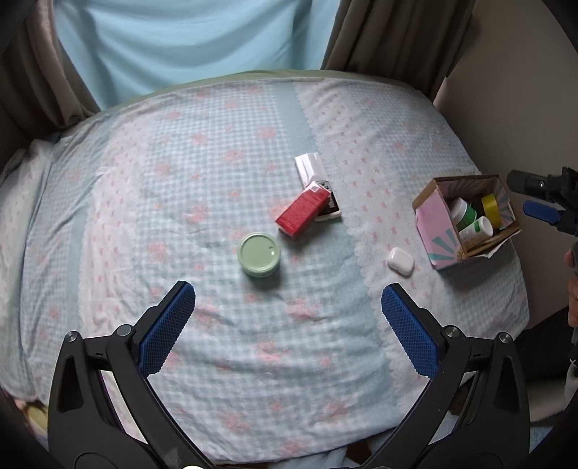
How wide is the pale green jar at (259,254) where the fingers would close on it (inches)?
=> 2.7 inches.
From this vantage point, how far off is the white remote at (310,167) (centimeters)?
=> 46.2 centimeters.
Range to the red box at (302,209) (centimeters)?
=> 38.6 centimeters.
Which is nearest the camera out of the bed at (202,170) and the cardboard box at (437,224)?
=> The cardboard box.
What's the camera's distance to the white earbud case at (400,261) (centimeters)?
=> 38.9 centimeters.
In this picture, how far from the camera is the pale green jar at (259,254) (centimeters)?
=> 35.0 centimeters.
